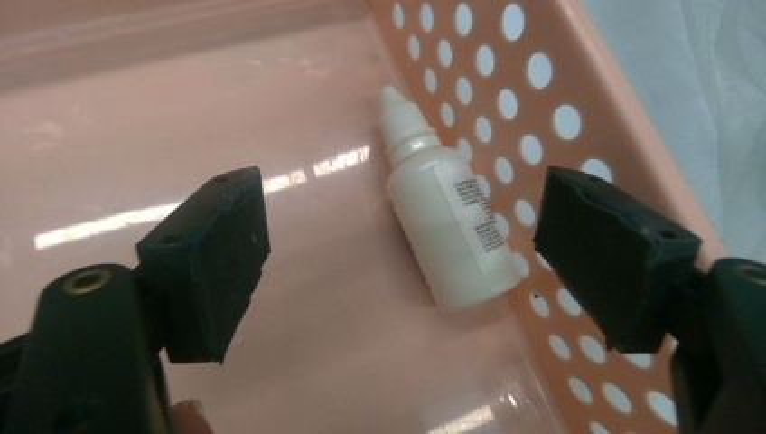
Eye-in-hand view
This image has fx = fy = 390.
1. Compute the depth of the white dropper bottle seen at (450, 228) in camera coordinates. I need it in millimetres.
That's 125 mm.
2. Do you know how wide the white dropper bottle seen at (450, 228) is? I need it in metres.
I'd estimate 0.029 m.
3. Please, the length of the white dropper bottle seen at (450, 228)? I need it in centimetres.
Roughly 8.3 cm at its longest.
